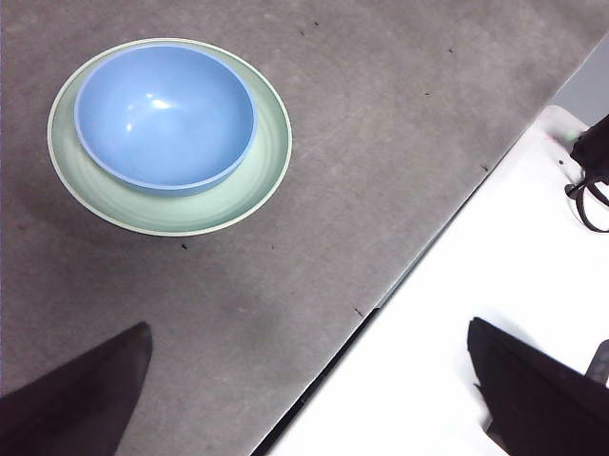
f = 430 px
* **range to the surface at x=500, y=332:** 108 millimetres
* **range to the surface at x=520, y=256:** 434 millimetres
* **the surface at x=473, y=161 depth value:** 466 millimetres
